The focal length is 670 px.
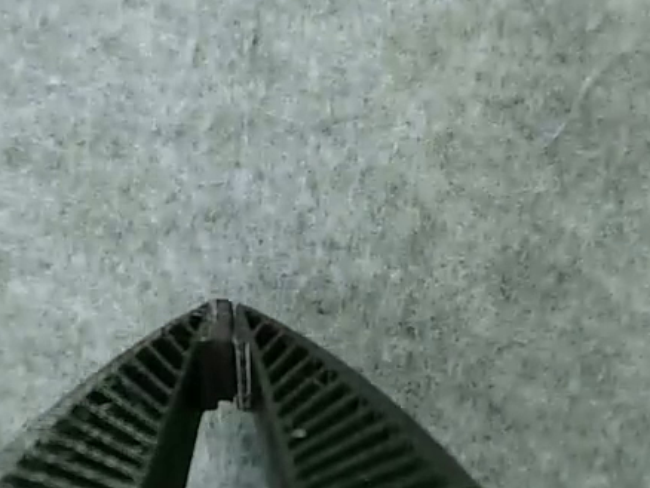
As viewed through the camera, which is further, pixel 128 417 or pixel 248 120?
pixel 248 120

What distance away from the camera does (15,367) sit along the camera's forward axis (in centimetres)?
14.0

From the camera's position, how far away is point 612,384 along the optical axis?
0.490 ft

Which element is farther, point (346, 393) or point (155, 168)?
point (155, 168)

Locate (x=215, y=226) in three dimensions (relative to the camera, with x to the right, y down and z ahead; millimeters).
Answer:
(-24, -4, 147)

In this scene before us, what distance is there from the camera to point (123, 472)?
0.287ft

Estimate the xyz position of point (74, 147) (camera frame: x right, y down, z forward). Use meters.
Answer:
(-0.056, -0.022, 0.147)

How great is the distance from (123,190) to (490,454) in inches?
3.76

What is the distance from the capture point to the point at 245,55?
6.00 inches

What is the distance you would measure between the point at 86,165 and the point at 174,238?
0.085 feet

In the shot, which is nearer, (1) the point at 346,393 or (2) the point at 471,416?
(1) the point at 346,393

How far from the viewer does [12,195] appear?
5.69 inches

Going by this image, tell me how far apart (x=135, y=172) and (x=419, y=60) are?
69mm

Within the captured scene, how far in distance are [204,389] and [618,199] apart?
9.8 cm

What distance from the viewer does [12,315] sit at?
14.1 cm

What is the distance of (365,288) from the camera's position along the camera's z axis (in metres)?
0.148

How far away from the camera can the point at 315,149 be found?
151 mm

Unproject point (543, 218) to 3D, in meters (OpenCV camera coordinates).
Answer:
(0.047, -0.006, 0.153)

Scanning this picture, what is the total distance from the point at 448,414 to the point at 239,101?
81 mm

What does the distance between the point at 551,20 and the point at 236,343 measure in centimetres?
10.3

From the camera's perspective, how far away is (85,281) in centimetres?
14.3
